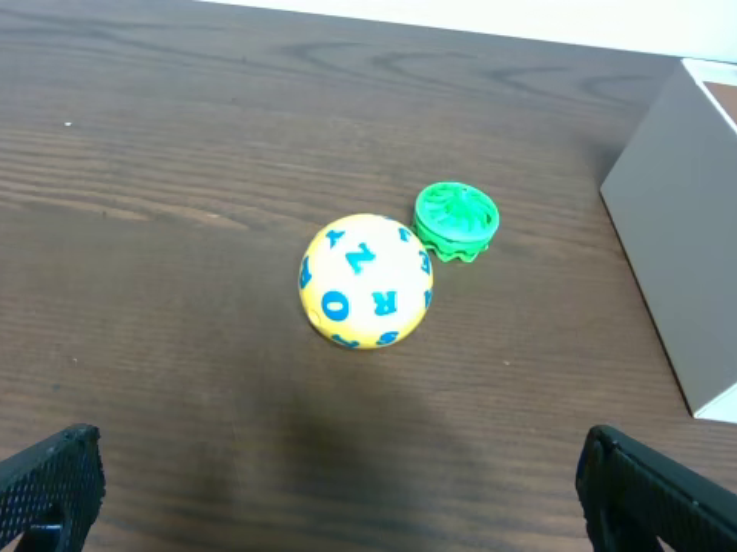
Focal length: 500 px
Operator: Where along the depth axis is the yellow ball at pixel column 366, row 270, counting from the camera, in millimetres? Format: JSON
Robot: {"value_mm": 217}
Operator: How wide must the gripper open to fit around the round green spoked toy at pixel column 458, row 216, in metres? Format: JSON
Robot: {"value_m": 0.051}
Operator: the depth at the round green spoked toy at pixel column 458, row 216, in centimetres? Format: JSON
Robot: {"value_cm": 30.4}
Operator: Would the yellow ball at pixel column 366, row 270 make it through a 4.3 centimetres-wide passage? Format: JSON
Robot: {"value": false}
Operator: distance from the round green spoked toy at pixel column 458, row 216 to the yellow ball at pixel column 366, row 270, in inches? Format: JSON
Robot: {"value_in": 4.4}
